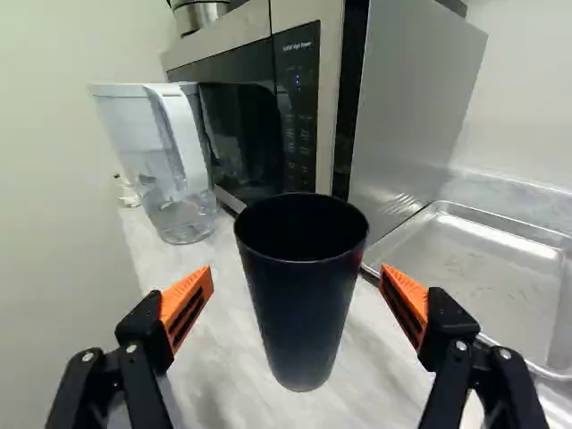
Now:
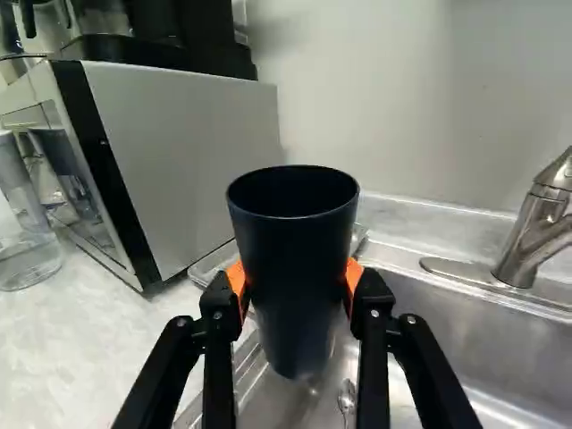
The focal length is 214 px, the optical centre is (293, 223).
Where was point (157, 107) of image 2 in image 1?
[404, 44]
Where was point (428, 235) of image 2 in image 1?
out of view
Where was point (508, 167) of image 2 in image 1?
out of view
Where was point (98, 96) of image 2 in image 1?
[370, 17]
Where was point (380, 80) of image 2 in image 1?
out of view
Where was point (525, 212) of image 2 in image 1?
out of view
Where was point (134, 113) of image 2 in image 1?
[388, 49]
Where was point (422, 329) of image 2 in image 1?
on the gripper
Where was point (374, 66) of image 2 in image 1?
out of view
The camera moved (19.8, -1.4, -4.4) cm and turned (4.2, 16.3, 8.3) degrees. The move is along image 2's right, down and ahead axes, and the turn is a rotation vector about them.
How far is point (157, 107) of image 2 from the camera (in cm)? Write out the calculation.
In image 1: (404, 44)
Lens distortion: small
Without the rotation = (404, 44) rotated by (-4.2, -16.3, -8.3) degrees = (310, 74)
Shift in x = 310 - 157 = 153 px
Pixels from centre = 310 - 293 = 17 px
Depth = (focal length * move right - pixels from centre * move ahead) / shift = (214 * 19.8 - 17 * (-4.4)) / 153 = (4237.2 - (-74.8)) / 153 = 4312 / 153 = 28.2 cm
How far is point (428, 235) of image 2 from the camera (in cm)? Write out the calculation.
In image 1: out of view, so can't triangulate
Depth by eye ~ 46.2 cm
